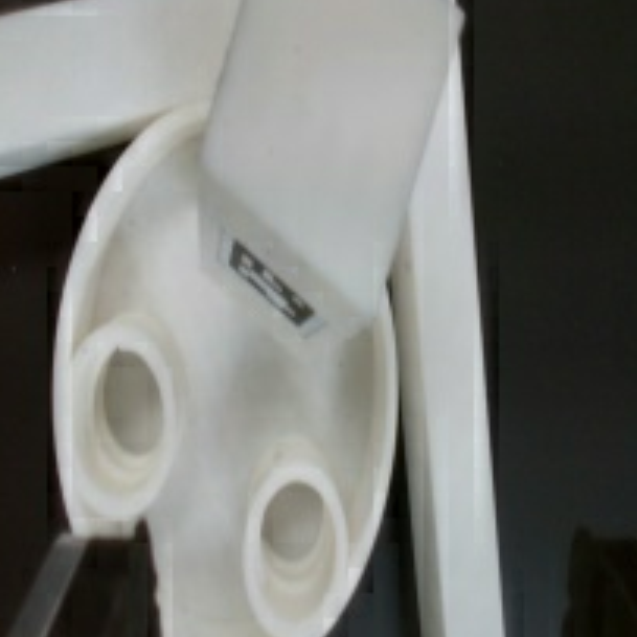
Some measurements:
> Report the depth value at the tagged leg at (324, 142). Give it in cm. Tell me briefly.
The depth of the tagged leg at (324, 142) is 9.0 cm.
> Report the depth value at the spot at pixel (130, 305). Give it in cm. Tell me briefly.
The depth of the spot at pixel (130, 305) is 16.3 cm.
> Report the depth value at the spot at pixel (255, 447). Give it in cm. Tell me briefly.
The depth of the spot at pixel (255, 447) is 17.0 cm.
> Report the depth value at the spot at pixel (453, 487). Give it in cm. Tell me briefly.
The depth of the spot at pixel (453, 487) is 15.7 cm.
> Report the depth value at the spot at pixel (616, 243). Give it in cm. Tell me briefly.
The depth of the spot at pixel (616, 243) is 19.2 cm.
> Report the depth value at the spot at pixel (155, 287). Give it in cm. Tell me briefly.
The depth of the spot at pixel (155, 287) is 16.3 cm.
